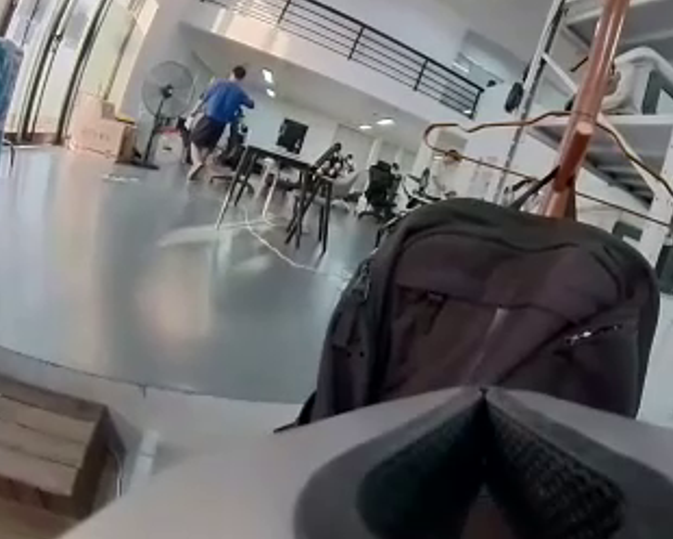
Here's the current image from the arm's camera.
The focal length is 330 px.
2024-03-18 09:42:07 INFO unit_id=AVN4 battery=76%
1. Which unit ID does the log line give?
The unit ID in the log line is AVN4.
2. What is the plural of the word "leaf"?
The plural of "leaf" is "leaves".
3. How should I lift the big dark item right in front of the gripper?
Hold it by the loop at its top and lift slowly, in case it is heavy.
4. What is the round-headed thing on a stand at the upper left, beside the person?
A standing fan
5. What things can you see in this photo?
There is a black backpack, a person in a blue top, a fan, cardboard boxes, a table, office chairs, metal shelves and a balcony railing.
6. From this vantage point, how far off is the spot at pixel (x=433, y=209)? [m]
0.3 m
